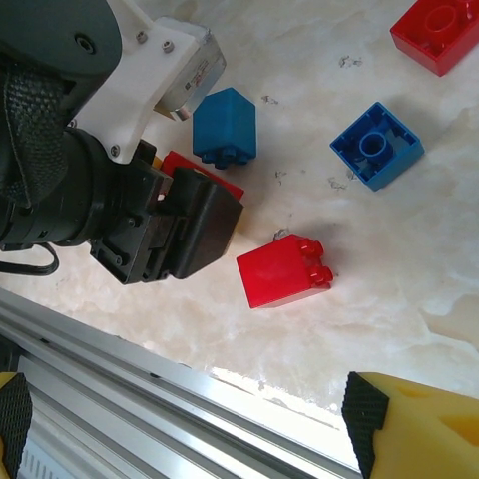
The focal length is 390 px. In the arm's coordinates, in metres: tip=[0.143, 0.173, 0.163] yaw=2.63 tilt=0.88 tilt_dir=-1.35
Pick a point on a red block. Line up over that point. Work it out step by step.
Red block: at (283, 271)
Where the gripper would land: (366, 342)
Error right in the image ≈ -0.032 m
Error up in the image ≈ 0.039 m
Image right, in the arm's axes = (cos(yaw), sin(yaw)) = (cos(2.63), sin(2.63)) = (-0.872, 0.490)
Image up, in the arm's axes = (-sin(yaw), cos(yaw)) = (-0.490, -0.872)
Move = error right × image right + error up × image up = -0.032 × (-0.872, 0.490) + 0.039 × (-0.490, -0.872) = (0.009, -0.050) m
Target = tip + move = (0.143, 0.173) + (0.009, -0.050) = (0.152, 0.123) m
Length of the move = √(0.009² + (-0.050)²) = 0.051 m
Lined up before the move (within 0.02 m)? 0.051 ≥ 0.02, so no
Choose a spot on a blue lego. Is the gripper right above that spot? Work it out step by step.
Blue lego: at (377, 147)
Where the gripper would land: (366, 342)
Error right in the image ≈ 0.018 m
Error up in the image ≈ 0.102 m
Image right, in the arm's axes = (cos(yaw), sin(yaw)) = (cos(2.63), sin(2.63)) = (-0.872, 0.490)
Image up, in the arm's axes = (-sin(yaw), cos(yaw)) = (-0.490, -0.872)
Move = error right × image right + error up × image up = 0.018 × (-0.872, 0.490) + 0.102 × (-0.490, -0.872) = (-0.066, -0.080) m
Target = tip + move = (0.143, 0.173) + (-0.066, -0.080) = (0.077, 0.093) m
Length of the move = √((-0.066)² + (-0.080)²) = 0.104 m
Lined up (within 0.02 m)? 0.104 ≥ 0.02, so no
